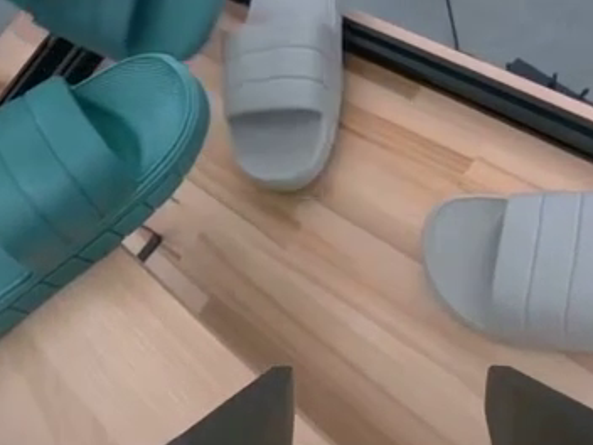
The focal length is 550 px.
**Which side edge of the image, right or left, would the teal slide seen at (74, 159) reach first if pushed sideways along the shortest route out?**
Left.

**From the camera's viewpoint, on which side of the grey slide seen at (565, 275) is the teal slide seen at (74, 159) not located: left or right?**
Right.

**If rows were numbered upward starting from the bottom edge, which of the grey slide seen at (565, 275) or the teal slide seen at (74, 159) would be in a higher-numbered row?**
The teal slide.

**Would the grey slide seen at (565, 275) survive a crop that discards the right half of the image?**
No.

